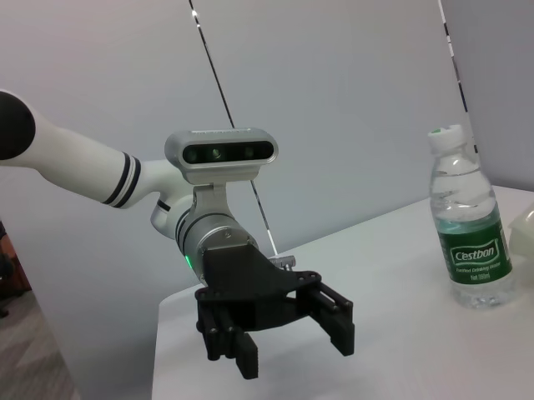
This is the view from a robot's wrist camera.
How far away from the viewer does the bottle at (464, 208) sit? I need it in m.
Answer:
~0.473 meters
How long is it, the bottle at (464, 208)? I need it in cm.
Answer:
~18.0 centimeters
